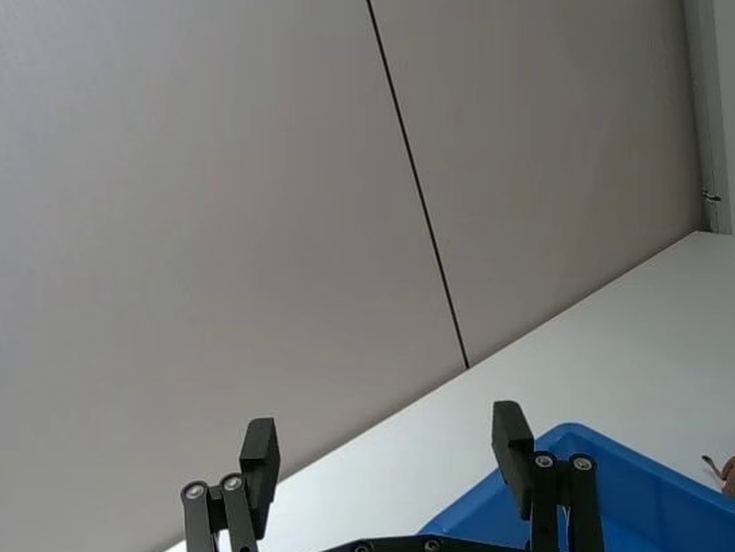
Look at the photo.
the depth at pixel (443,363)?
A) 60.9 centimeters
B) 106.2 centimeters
A
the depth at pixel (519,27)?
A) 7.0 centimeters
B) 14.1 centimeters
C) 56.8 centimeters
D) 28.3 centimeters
C
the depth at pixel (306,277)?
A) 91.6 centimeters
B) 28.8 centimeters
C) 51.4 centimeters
C
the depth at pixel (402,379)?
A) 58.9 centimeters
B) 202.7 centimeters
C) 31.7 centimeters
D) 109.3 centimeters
A
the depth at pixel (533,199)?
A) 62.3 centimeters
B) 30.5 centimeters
A
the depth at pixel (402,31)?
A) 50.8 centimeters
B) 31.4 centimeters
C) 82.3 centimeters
A
